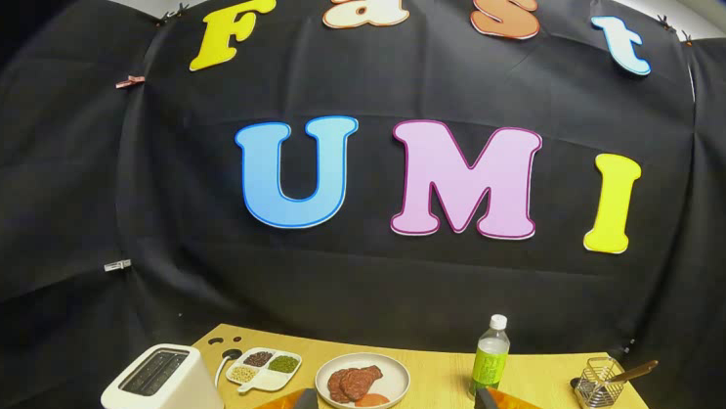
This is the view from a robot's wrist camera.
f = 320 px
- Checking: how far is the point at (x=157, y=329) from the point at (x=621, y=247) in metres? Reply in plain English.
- Taking depth into account, the point at (x=157, y=329) and the point at (x=621, y=247) are 1.459 m apart.
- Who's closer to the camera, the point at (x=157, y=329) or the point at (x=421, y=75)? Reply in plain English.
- Of the point at (x=157, y=329) and the point at (x=421, y=75), the lower depth value goes to the point at (x=421, y=75).
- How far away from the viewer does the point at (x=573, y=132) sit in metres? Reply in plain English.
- The estimated depth of the point at (x=573, y=132) from the camera is 0.655 m.
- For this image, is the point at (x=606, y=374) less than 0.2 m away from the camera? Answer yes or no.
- No
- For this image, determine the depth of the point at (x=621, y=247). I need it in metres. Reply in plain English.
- The point at (x=621, y=247) has a depth from the camera of 0.637 m.
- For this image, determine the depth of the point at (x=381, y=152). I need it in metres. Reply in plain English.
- From where the picture was taken, the point at (x=381, y=152) is about 0.745 m away.
